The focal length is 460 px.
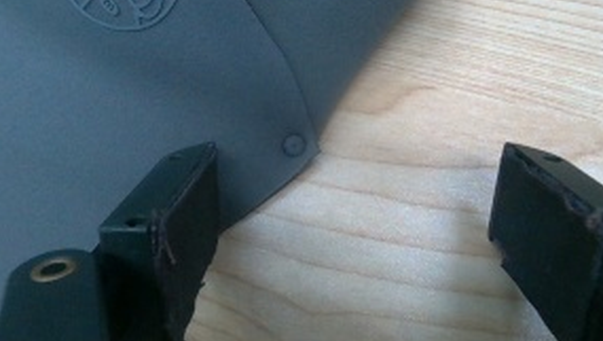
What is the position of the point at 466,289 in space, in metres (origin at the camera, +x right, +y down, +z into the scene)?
(0.039, 0.028, 0.108)

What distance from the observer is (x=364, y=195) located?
11.9 cm

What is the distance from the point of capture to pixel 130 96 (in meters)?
0.106

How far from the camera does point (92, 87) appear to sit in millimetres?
104

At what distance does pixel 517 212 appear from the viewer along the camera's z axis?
3.39 inches

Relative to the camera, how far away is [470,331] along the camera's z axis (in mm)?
105

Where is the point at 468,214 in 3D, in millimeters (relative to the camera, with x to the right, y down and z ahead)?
(42, 11, 115)

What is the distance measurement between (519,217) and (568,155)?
4.6 cm

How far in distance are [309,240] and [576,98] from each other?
8.4 cm

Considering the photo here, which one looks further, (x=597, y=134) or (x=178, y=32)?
(x=597, y=134)

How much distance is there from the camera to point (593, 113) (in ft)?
0.403

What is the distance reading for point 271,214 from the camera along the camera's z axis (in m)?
0.119

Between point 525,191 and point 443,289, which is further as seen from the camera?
point 443,289

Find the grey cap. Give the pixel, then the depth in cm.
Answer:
(22, 83), 10.1 cm

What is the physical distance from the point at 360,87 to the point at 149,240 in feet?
0.274

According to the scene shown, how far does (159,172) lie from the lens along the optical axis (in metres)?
0.084

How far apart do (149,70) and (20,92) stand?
2.9cm

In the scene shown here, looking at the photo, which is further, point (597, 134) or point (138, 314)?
point (597, 134)
